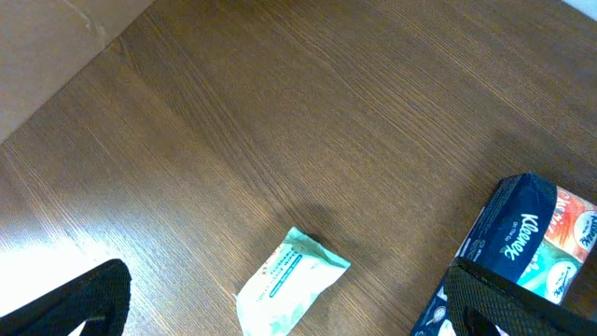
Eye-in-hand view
What's the remaining forward stroke to the long Kleenex tissue multipack @ (529, 241)?
134 millimeters.

Which way is the long Kleenex tissue multipack @ (529, 241) from the fingertips, left or right, and how far?
Right by 199 millimeters.

how far is the pale green wipes pack @ (303, 267) in front of gripper along the direction its pointing
147 millimeters.

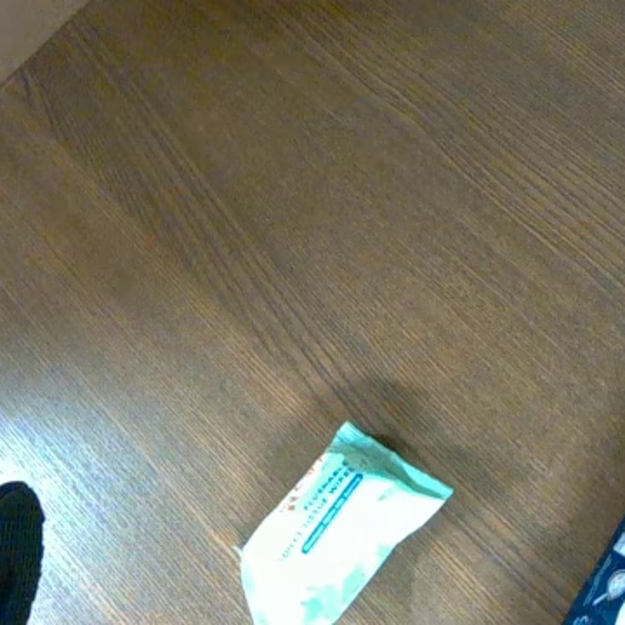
What's the remaining forward stroke to the teal packet @ (361, 500)?
146 millimeters.

Which way is the teal packet @ (361, 500) from the fingertips, left or right, and how far?
Right by 3 millimeters.

